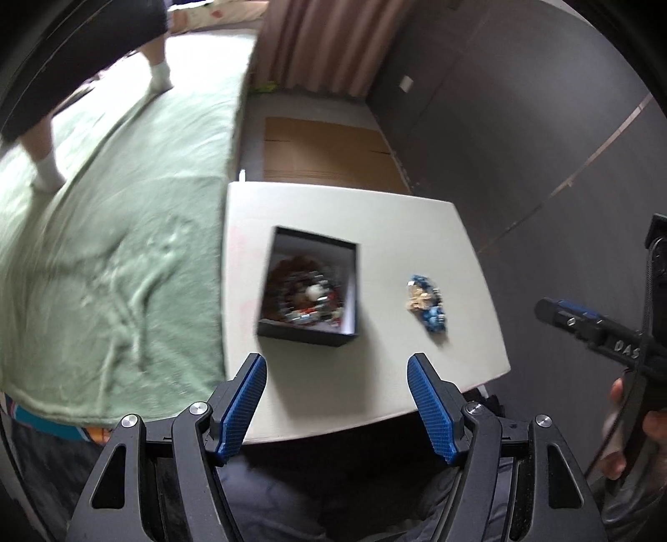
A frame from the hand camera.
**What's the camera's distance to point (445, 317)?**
about 14.0 in

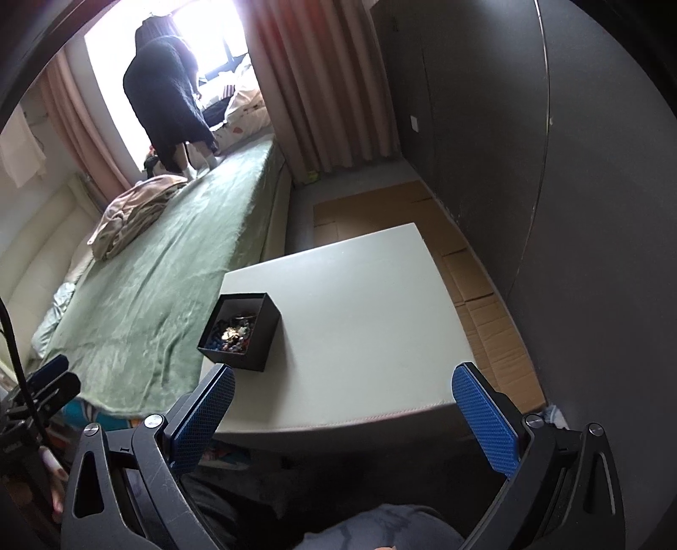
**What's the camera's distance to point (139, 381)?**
about 16.5 in

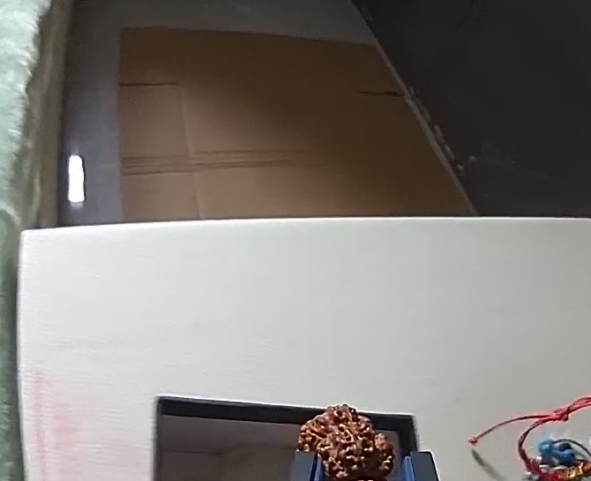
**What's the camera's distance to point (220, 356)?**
about 10.5 in

